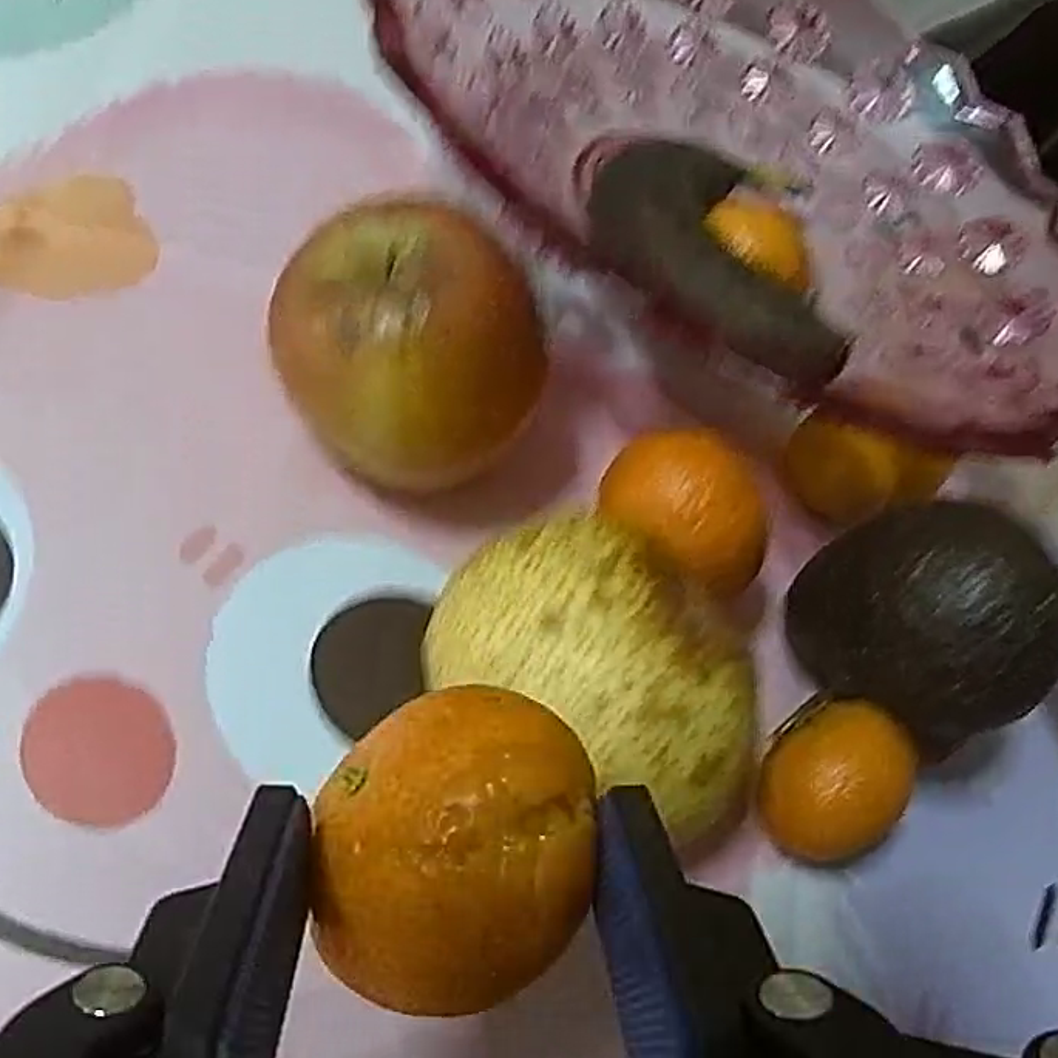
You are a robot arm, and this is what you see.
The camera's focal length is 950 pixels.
Prompt: The dark avocado near <935, 612> lands on which side, left or right, if the image is flipped side-to-side?
A) left
B) right
Response: A

Prompt: If you cropped inward from the left edge of this photo, which would be cut off first, the dark avocado near <935, 612> or the large orange near <454, 828>?
A) the large orange
B) the dark avocado
Response: A

Prompt: If the photo were read like a map with north at the top, which of the apple near <403, 320> or the large orange near <454, 828> would be further south?
A) the large orange
B) the apple
Response: A

Prompt: Does reaching the large orange near <454, 828> with the camera take a longer move than reaching the apple near <403, 320>?
A) no
B) yes
Response: A

